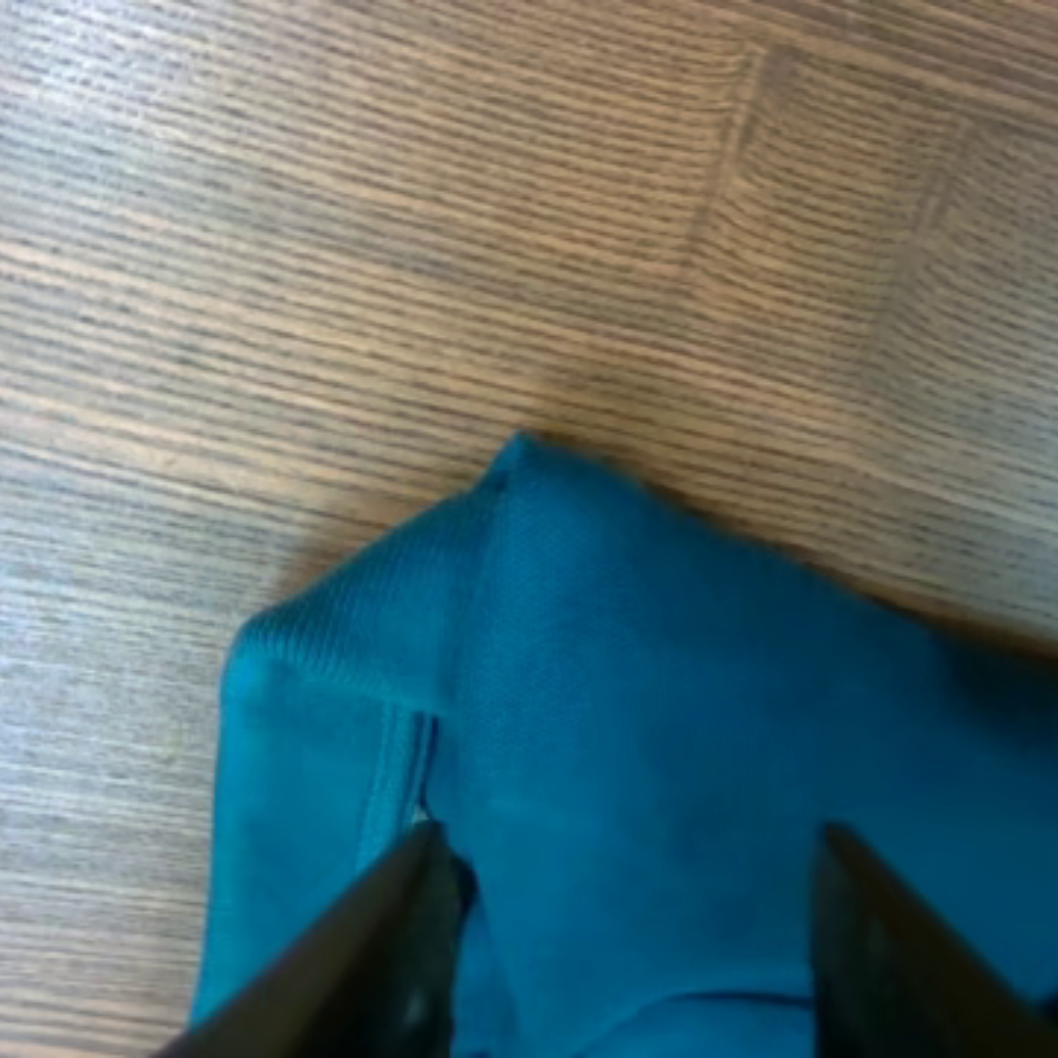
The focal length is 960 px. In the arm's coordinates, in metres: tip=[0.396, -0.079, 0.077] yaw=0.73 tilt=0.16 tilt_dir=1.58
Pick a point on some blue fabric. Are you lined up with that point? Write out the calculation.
Blue fabric: at (568, 671)
Going straight down, the gripper lands at: (594, 605)
Offset right in the image ≈ -0.004 m
Offset up in the image ≈ -0.012 m
Image right, in the arm's axes = (cos(yaw), sin(yaw)) = (cos(0.73), sin(0.73)) = (0.745, 0.667)
Image up, in the arm's axes = (-sin(yaw), cos(yaw)) = (-0.667, 0.745)
Move = offset right · image right + offset up · image up = -0.004 · (0.745, 0.667) + (-0.012) · (-0.667, 0.745) = (0.005, -0.012) m
Target = tip + move = (0.396, -0.079) + (0.005, -0.012) = (0.401, -0.091) m
Distance to move = √(0.005² + (-0.012)²) = 0.013 m
Lined up (within 0.02 m)? 0.013 < 0.02, so yes
